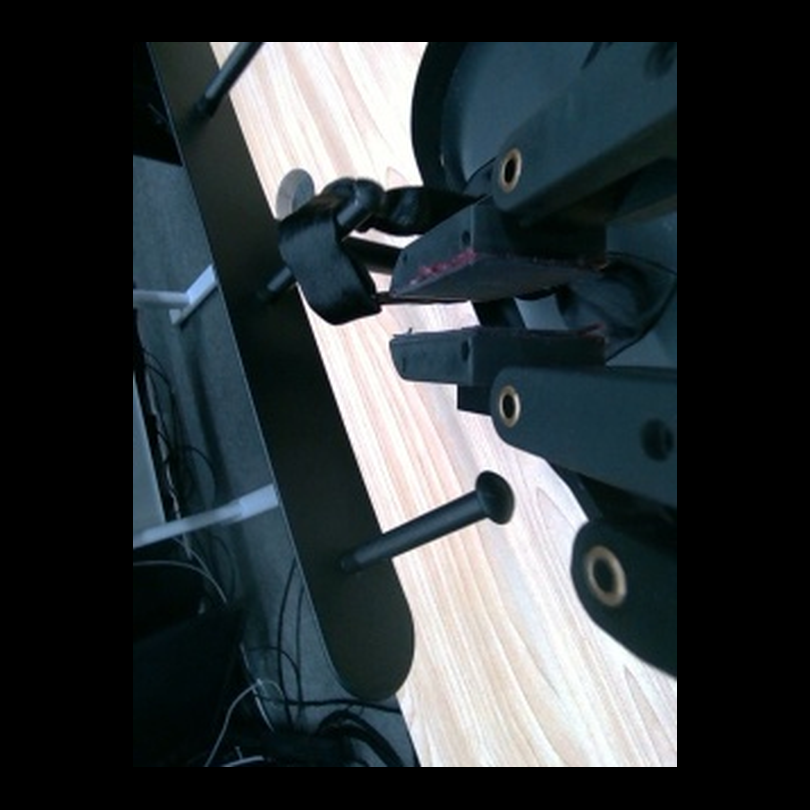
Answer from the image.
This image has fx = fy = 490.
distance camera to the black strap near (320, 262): 0.092 m
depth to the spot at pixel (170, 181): 1.747 m
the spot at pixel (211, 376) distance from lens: 1.656 m
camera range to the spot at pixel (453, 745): 0.341 m
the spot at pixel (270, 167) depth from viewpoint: 0.398 m
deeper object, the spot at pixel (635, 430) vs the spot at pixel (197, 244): the spot at pixel (197, 244)
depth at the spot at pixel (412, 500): 0.341 m
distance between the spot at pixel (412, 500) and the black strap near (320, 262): 0.266 m
